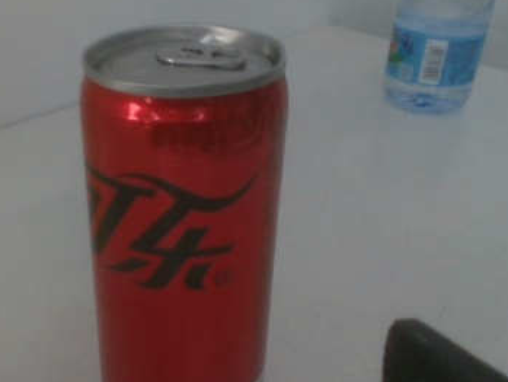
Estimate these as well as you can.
- Relative to the gripper, how far over to the left or right is the bottle at (446, 2)?
- right: 19.6 cm
- fingertips to the red drink can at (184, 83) under 11 cm?
- yes
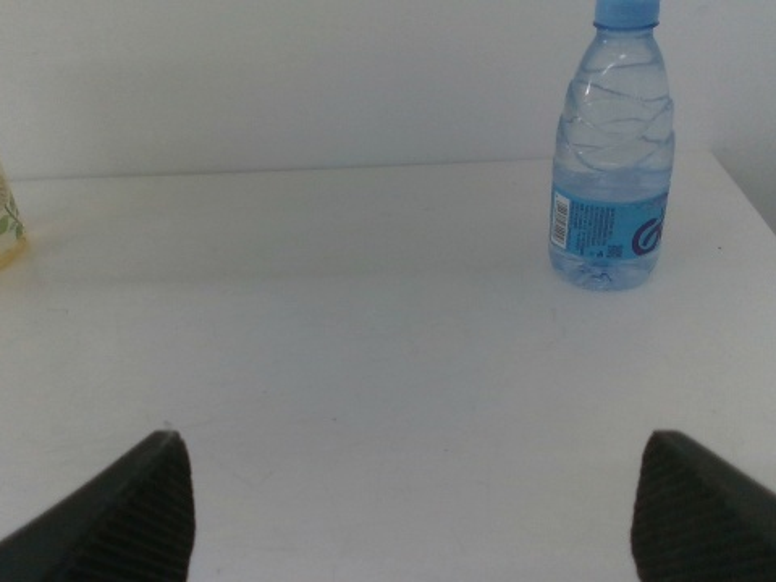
- Relative to the gripper, how far over to the left or right is the bottle at (613, 139)?
- right: 12.1 cm
